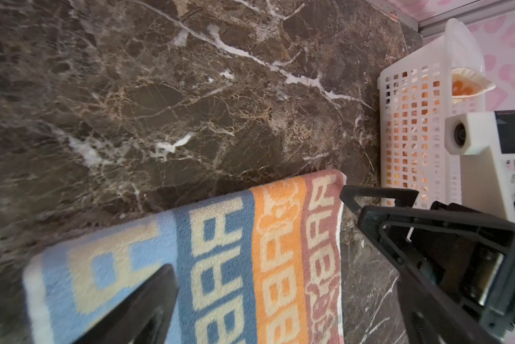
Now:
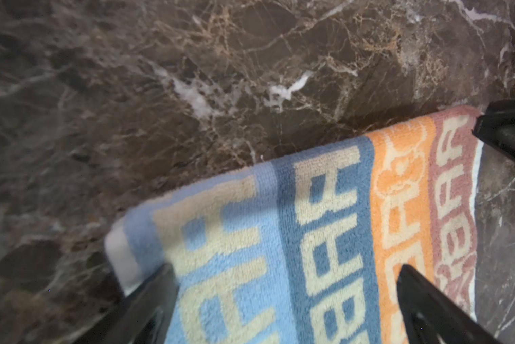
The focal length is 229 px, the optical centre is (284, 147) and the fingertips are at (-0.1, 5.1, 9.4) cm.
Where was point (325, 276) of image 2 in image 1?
[210, 294]
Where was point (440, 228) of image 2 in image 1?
[309, 255]
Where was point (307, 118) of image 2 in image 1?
[188, 166]
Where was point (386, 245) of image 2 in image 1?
[264, 269]
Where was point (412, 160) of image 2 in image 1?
[289, 207]
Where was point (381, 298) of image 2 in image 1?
[258, 311]
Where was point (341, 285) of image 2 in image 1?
[223, 301]
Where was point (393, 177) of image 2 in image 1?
[272, 219]
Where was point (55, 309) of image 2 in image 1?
out of view
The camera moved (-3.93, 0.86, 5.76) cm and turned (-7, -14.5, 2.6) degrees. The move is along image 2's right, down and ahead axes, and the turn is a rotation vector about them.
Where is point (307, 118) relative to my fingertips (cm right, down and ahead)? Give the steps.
In image 1: (188, 166)
Lens distortion: small
With the camera's turn undone = (188, 166) rotated by (7, 14.5, -2.6) degrees = (251, 140)
Parallax in x = 251 - 307 = -56 px
Pixels from centre = 251 - 284 = -33 px
Depth = (focal length * move right - pixels from centre * move ahead) / parallax = (229 * (-3.93) - (-33) * 5.76) / (-56) = (-899.97 - (-190.08)) / (-56) = -709.89 / (-56) = 12.7 cm
Right of the camera = (x - centre x) * depth / focal length = (307 - 284) * 12.7 / 229 = 1.3 cm
Down from the camera = (y - centre y) * depth / focal length = (118 - 147) * 12.7 / 229 = -1.6 cm
From the fingertips = (right, down, depth) - fingertips = (1.3, -1.6, 12.7) - (-0.1, 5.1, 9.4) = (1.4, -6.7, 3.3) cm
Would the fingertips close on that exact spot? no
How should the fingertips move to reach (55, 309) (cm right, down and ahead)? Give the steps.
In image 1: out of view, so can't triangulate
Depth ~ 8.4 cm
Right of the camera ~ -8.5 cm
Down from the camera ~ 5.6 cm
From the fingertips = (right, down, depth) - fingertips = (-8.5, 5.6, 8.4) - (-0.1, 5.1, 9.4) = (-8.4, 0.5, -1.0) cm
Would the fingertips close on that exact spot? no
